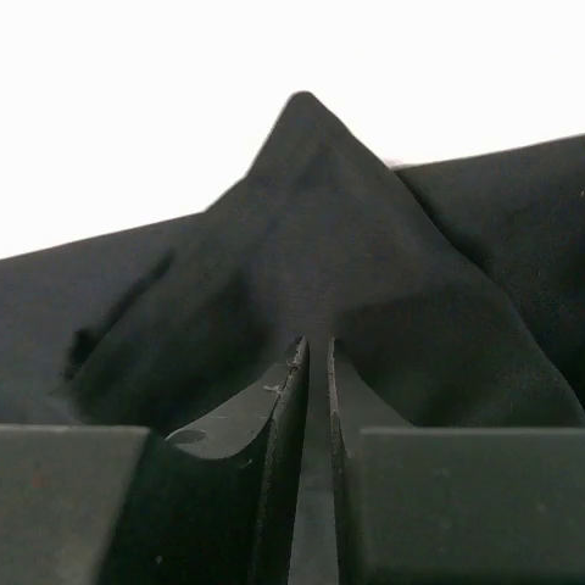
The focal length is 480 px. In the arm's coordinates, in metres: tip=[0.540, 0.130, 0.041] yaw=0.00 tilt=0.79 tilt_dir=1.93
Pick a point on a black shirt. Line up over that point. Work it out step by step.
Black shirt: at (326, 268)
Where the gripper would land: (331, 341)
Error right in the picture ≈ -0.001 m
Error up in the picture ≈ 0.024 m
Picture right, in the arm's axes = (cos(yaw), sin(yaw)) = (cos(0.00), sin(0.00)) = (1.000, 0.000)
Picture up, in the arm's axes = (-sin(yaw), cos(yaw)) = (0.000, 1.000)
Move = error right × picture right + error up × picture up = -0.001 × (1.000, 0.000) + 0.024 × (0.000, 1.000) = (-0.001, 0.024) m
New position = tip + move = (0.540, 0.130) + (-0.001, 0.024) = (0.539, 0.154) m
Length of the move = √((-0.001)² + 0.024²) = 0.024 m
Lined up to begin with (within 0.02 m)? 0.024 ≥ 0.02, so no
